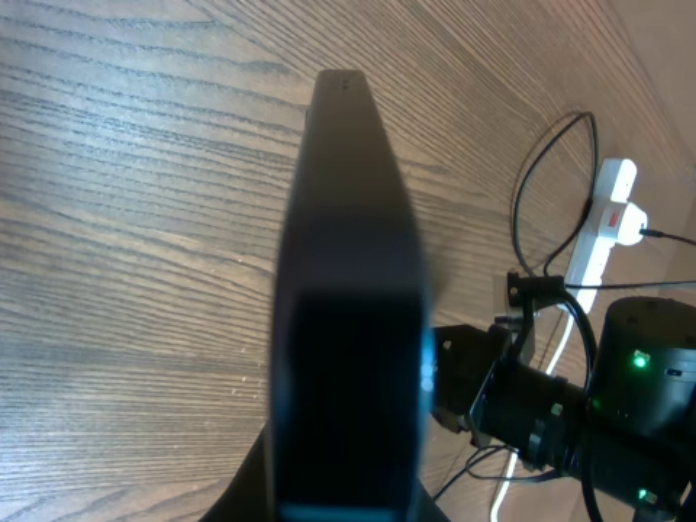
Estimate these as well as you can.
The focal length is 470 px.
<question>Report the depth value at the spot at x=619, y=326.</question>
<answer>27 cm or so.</answer>
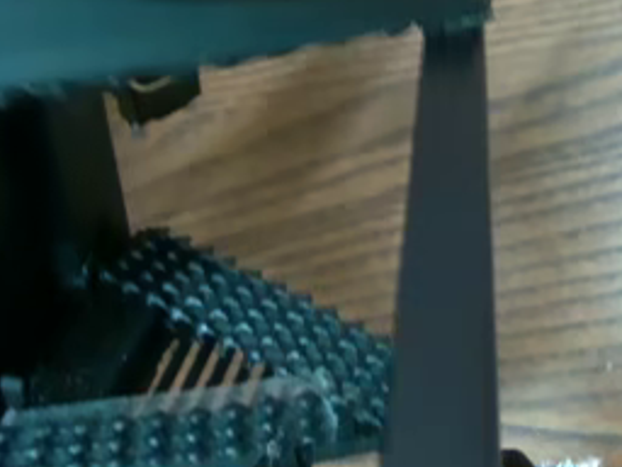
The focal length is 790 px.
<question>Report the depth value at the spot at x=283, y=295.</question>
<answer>16 cm or so.</answer>
